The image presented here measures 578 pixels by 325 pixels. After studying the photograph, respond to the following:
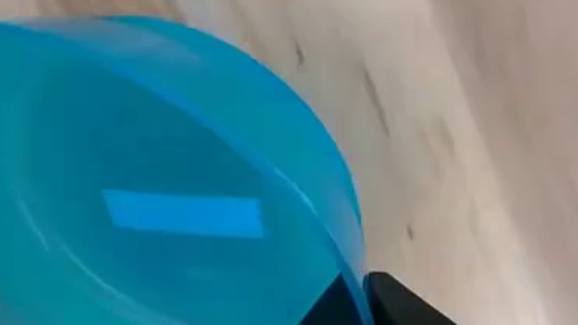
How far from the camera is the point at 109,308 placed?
0.14 metres

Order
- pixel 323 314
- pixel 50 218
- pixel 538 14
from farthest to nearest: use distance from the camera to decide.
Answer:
pixel 50 218 → pixel 538 14 → pixel 323 314

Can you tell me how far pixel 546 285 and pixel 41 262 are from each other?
13.8 cm

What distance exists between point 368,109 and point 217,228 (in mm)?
49

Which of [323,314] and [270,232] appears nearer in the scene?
[323,314]

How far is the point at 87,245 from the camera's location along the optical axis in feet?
0.45

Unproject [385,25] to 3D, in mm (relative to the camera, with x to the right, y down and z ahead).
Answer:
(23, -32, 121)

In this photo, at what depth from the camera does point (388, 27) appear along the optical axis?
12.1cm

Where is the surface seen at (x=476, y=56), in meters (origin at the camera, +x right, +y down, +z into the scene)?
(0.044, -0.025, 0.118)

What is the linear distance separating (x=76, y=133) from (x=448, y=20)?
0.298 ft

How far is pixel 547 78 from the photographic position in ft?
0.38

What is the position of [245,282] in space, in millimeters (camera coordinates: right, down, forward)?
(-11, 31, 129)

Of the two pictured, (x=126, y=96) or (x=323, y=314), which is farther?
(x=126, y=96)

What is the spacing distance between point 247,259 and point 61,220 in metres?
0.05

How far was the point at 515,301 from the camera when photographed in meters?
0.14

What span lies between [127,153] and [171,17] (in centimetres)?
3.8

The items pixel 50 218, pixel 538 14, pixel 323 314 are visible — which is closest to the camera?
pixel 323 314

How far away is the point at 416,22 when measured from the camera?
0.390ft

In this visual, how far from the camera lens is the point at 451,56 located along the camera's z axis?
4.71 inches

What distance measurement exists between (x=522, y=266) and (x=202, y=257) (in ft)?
0.29

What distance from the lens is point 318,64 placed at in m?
0.13

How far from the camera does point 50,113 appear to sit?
0.390 feet
